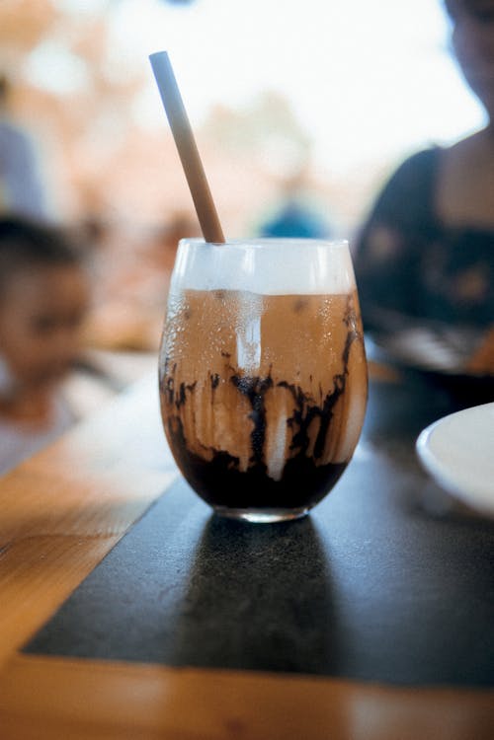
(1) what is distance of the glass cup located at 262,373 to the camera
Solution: Approx. 46.8 centimeters
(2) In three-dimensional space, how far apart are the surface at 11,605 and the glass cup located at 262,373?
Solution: Approx. 13.8 centimeters
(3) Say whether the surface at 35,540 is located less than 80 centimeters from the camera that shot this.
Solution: Yes
